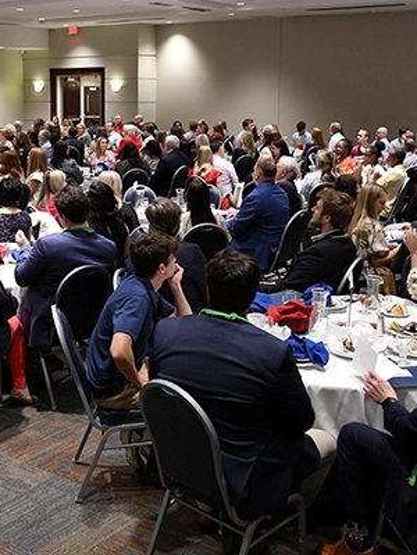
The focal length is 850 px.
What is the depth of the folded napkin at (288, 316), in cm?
382.6
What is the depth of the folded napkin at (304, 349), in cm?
353.1
